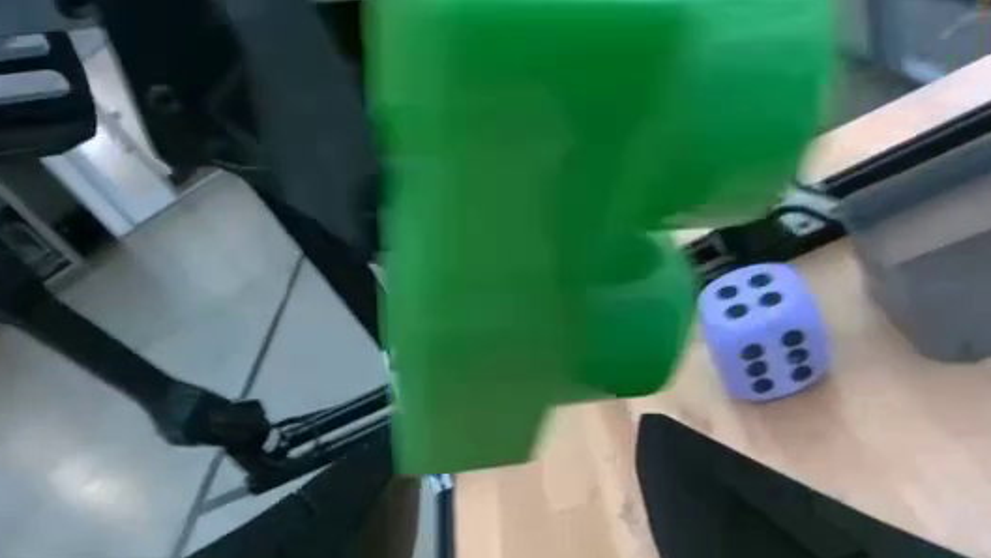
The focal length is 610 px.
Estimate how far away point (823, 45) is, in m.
0.05
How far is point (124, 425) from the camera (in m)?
3.38
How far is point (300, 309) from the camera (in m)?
3.26
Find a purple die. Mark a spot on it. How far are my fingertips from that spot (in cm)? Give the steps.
Where the fingertips would meet: pixel (527, 437), depth ≈ 10.9 cm
Purple die: pixel (765, 332), depth ≈ 43.7 cm
Forward = object depth - fingertip depth = 43.7 - 10.9 = 32.8 cm
Right of the fingertips ≈ 20.4 cm
Down from the fingertips ≈ -2.0 cm
Straight-line distance = sqrt(forward^2 + right^2 + down^2) = sqrt(32.8^2 + 20.4^2 + (-2.0)^2) = 38.7 cm
